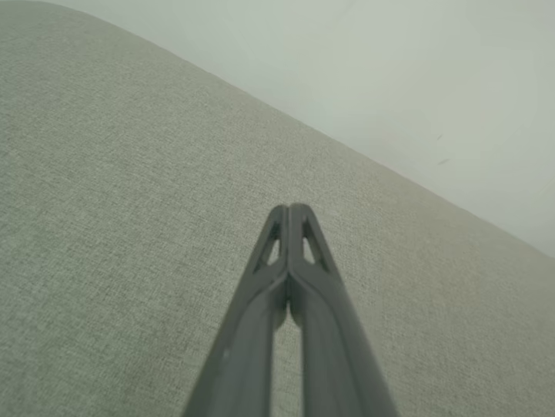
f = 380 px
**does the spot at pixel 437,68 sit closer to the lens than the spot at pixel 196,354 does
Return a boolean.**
false

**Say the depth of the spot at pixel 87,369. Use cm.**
15.7 cm

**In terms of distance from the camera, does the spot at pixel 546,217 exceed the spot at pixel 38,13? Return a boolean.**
true

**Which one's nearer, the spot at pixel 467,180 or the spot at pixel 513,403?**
the spot at pixel 513,403

